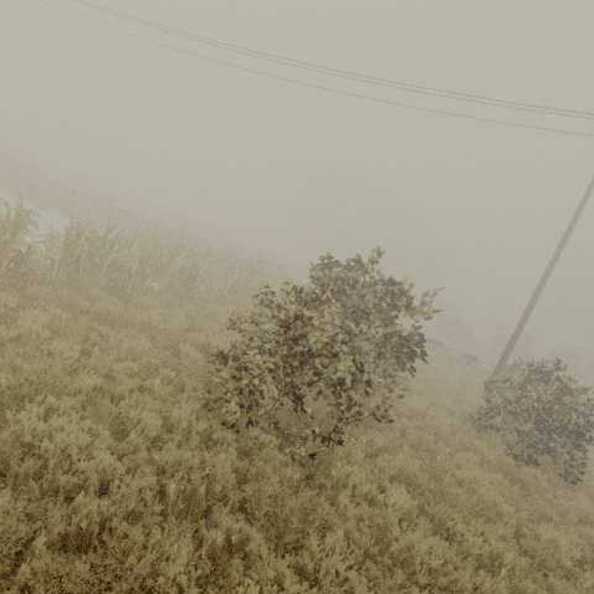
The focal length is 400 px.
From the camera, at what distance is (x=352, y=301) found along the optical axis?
29.8 feet

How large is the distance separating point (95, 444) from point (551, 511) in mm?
8937

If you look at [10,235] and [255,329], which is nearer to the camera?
[255,329]

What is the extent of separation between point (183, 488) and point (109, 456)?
958 millimetres

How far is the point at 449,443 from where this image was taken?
34.5ft

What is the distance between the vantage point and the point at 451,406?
1333cm

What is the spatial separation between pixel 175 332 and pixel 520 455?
363 inches

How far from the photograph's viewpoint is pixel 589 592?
642 cm

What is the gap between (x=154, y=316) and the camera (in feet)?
30.8

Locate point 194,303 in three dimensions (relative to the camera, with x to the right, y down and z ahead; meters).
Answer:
(-3.35, 0.19, 12.65)

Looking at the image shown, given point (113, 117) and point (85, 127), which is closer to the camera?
point (85, 127)

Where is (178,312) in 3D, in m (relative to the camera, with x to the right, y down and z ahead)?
(-3.47, 0.42, 11.29)

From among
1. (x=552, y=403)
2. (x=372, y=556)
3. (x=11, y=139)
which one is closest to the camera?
(x=372, y=556)

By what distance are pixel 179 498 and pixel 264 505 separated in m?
1.03

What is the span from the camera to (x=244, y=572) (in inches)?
178

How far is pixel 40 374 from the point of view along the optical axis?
5.56 m

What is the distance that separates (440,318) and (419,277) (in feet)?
74.7

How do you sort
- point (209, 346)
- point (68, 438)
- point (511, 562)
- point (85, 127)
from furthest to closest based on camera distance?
point (85, 127), point (209, 346), point (511, 562), point (68, 438)

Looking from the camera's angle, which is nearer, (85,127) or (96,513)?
(96,513)

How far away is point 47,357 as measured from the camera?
6.50 m
